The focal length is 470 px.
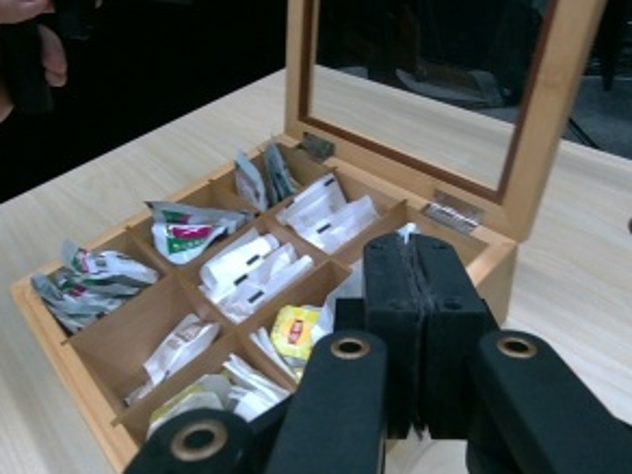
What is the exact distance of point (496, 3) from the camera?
0.258 m

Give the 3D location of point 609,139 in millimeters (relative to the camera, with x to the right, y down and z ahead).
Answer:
(978, -326, 1475)

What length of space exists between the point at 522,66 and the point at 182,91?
977 mm

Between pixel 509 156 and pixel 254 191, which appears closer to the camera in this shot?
pixel 509 156

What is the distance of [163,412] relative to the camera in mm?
238

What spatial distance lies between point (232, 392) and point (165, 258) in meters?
0.106

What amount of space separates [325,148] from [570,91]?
0.626 ft

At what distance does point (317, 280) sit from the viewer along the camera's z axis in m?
0.283

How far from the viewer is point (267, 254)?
0.321 meters

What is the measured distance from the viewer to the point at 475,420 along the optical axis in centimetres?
7.2

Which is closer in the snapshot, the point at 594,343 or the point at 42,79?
the point at 594,343

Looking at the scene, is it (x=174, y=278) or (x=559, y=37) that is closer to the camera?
(x=559, y=37)

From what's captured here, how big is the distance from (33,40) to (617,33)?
1.629m

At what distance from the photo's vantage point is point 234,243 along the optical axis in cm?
32.0

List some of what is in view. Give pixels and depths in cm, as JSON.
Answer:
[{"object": "box", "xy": [68, 327], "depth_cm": 29.8}]

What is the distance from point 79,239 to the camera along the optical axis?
477 mm

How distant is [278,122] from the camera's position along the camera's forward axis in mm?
591

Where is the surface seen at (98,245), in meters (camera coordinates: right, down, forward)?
(-0.148, 0.006, 0.338)
